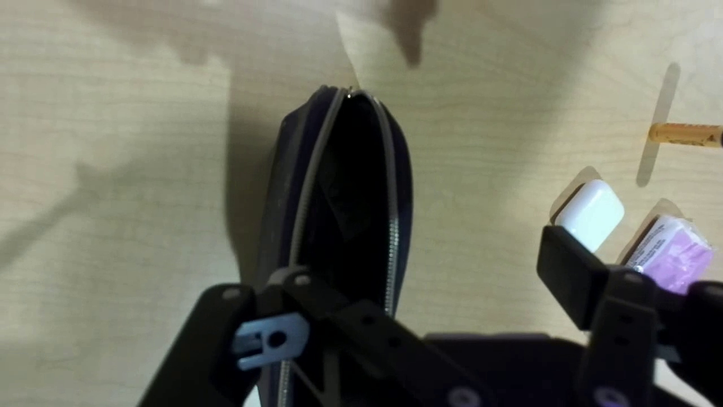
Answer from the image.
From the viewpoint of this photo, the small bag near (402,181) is 18 cm away.
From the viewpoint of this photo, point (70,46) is 20 cm away.
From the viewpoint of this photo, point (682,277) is 35 cm away.
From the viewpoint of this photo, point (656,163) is 34 cm away.
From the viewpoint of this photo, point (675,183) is 36 cm away.
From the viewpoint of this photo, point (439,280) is 30 cm away.
